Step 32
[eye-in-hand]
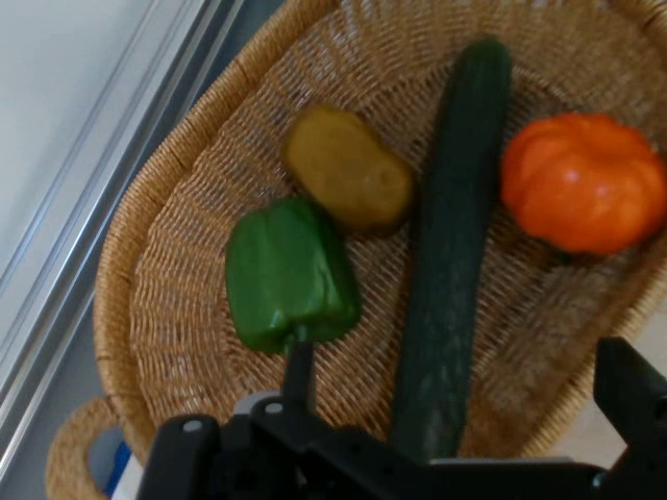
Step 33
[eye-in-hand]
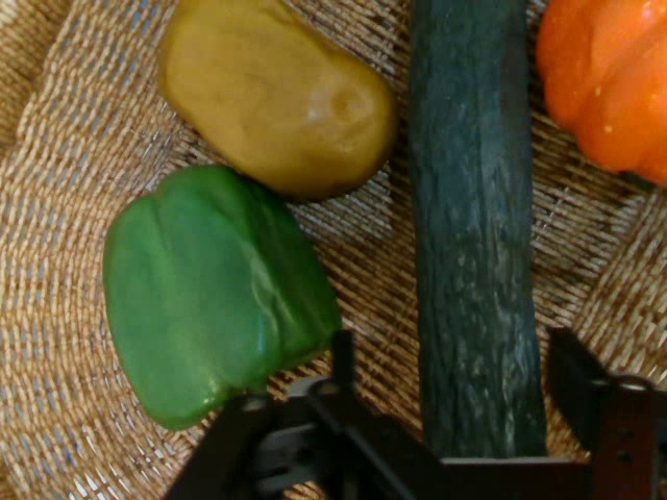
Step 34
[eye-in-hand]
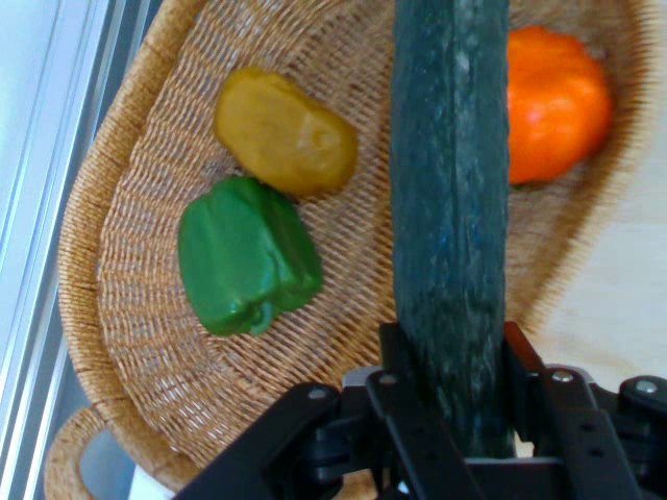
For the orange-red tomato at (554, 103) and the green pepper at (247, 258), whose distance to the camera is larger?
The green pepper is deeper.
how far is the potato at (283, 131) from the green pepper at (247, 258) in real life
~74 millimeters
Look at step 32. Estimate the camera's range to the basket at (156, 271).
Depth: 392 millimeters.
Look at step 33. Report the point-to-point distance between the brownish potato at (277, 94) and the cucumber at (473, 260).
Best guess: 84 millimeters.
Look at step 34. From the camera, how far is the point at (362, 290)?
About 377 millimeters.
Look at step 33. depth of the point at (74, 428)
Around 257 millimeters.
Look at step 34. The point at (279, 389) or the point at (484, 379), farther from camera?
I'd go with the point at (279, 389).
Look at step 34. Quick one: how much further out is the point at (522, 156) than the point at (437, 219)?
I'd say 140 millimeters.
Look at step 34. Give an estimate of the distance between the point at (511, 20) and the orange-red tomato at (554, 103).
It's about 102 millimeters.
